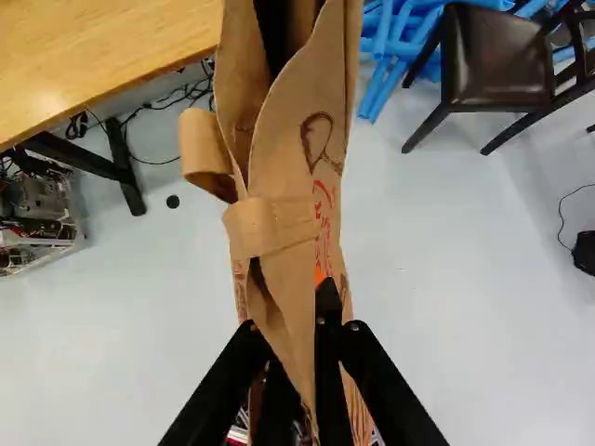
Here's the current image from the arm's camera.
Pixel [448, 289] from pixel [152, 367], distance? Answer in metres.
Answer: 1.566 m
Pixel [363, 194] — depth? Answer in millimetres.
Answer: 1185 mm
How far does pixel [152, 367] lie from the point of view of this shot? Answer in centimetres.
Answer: 113.1 cm
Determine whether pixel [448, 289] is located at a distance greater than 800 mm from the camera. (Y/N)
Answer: Y
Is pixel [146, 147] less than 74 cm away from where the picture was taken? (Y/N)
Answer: N
